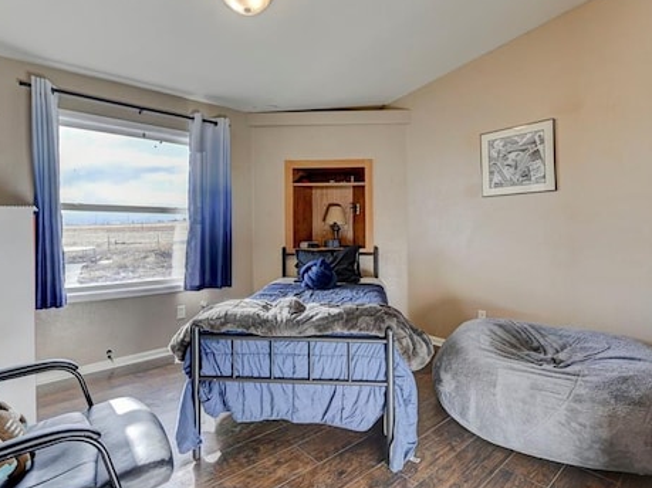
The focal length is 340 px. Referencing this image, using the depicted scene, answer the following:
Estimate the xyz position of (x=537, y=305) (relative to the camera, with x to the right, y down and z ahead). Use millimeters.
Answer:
(1636, 474, 2695)

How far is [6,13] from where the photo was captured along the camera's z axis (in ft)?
6.60

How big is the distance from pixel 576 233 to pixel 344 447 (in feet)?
7.02

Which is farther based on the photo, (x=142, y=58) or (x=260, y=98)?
(x=260, y=98)

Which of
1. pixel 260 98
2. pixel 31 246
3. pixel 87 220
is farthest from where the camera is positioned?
pixel 260 98

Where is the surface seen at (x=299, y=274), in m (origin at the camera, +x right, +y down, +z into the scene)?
(-0.28, 0.31, 3.51)

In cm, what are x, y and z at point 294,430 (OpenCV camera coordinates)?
(-18, 109, 203)

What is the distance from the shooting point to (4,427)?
1.04 meters

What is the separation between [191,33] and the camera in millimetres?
2352

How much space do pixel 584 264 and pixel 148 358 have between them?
3.54 metres

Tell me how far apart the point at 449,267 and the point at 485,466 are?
6.19 feet

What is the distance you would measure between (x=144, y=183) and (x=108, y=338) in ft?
4.50

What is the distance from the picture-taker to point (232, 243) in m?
3.62

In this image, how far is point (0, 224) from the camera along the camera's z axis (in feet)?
6.10

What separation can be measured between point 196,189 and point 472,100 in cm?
266

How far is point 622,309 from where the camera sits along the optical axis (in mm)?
2268

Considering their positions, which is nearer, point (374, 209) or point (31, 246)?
point (31, 246)

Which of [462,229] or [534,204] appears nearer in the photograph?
[534,204]

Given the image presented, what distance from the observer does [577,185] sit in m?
2.46

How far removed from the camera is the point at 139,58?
2577 mm

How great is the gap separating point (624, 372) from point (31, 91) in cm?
403

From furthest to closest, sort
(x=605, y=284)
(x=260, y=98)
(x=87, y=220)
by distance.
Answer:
(x=260, y=98) → (x=87, y=220) → (x=605, y=284)

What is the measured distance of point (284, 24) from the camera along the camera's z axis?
7.68 ft
